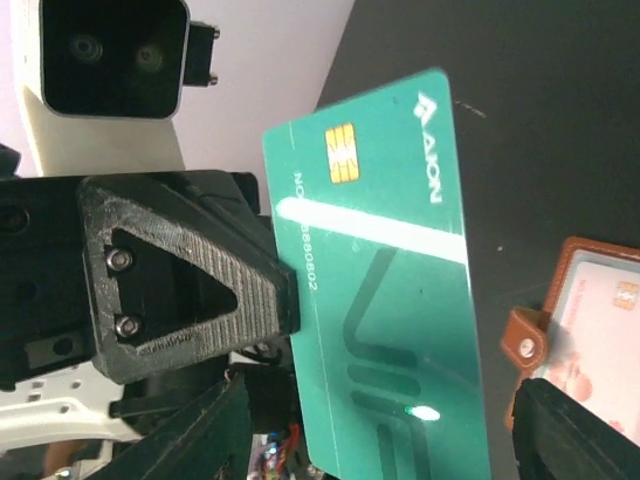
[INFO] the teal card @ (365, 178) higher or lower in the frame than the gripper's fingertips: higher
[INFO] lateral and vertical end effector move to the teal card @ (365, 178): 0 inches left, then 2 inches up
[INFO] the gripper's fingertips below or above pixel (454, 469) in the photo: above
